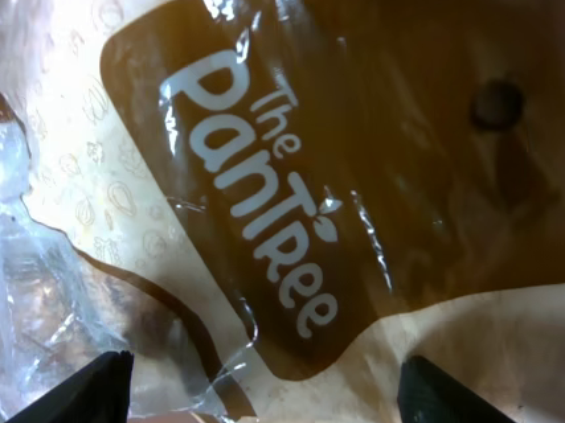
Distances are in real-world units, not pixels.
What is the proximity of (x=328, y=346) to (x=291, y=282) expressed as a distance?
0.059 feet

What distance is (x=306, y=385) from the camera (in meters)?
0.100

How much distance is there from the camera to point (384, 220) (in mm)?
88

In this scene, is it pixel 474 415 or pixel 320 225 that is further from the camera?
pixel 320 225

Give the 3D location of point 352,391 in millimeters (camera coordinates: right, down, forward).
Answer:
(16, 42, 100)

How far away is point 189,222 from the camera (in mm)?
94

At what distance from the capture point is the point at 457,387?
7.5 centimetres

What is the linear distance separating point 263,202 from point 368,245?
24mm

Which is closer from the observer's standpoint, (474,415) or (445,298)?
(474,415)

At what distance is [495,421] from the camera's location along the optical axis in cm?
6.4

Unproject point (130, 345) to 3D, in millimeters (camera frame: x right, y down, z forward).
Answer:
(-39, 34, 107)

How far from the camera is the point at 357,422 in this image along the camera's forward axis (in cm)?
10.4

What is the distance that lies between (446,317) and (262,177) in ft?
0.160

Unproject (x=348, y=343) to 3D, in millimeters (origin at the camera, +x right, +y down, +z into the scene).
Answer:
(15, 30, 97)

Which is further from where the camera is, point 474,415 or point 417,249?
point 417,249

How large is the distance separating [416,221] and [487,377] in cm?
3.8

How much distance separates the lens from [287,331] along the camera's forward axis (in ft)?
0.315

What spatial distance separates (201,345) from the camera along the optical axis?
0.103m

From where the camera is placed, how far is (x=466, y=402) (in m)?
0.071

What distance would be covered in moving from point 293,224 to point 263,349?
1.23 inches

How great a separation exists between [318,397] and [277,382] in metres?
0.010
